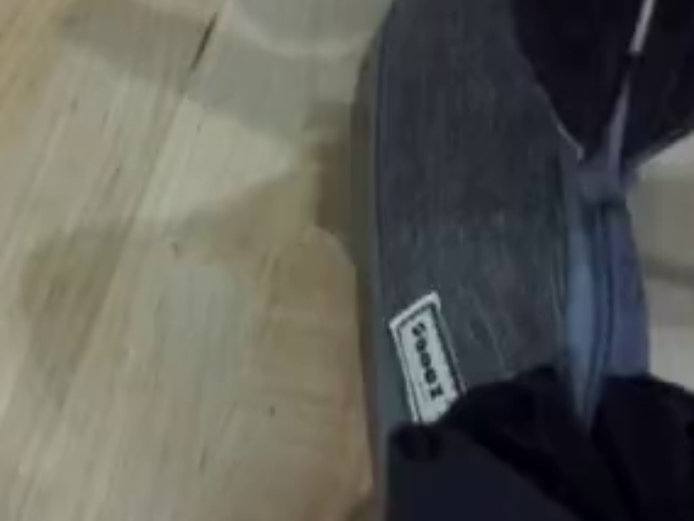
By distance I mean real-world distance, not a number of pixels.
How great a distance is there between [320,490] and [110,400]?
68 millimetres

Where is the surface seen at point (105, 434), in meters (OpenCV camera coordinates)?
(-0.070, 0.051, 0.257)

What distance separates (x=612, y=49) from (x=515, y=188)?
0.046 m

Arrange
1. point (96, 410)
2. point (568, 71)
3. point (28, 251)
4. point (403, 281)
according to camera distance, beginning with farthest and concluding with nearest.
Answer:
point (28, 251) > point (96, 410) > point (403, 281) > point (568, 71)

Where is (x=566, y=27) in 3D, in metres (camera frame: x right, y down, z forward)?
(0.044, -0.047, 0.182)

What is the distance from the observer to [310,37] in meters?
0.356

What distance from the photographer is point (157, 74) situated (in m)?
0.332

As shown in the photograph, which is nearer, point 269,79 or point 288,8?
point 269,79

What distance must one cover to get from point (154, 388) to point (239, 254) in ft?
0.182

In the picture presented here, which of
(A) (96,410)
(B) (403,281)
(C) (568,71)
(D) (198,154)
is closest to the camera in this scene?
(C) (568,71)

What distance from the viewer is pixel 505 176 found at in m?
0.219

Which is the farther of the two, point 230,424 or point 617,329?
point 230,424

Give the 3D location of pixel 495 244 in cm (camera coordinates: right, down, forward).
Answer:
(3.6, -0.4, 21.5)

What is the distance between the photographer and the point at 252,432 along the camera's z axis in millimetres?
266

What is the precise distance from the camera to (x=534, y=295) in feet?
0.668

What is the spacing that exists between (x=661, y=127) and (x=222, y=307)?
15.4 cm

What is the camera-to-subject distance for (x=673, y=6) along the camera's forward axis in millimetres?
172

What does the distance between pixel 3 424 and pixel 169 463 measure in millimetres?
48

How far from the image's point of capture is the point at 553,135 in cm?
21.1

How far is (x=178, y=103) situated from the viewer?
1.074 feet

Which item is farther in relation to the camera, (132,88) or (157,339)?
(132,88)

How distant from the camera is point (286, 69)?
345 millimetres

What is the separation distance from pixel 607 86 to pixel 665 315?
0.518ft
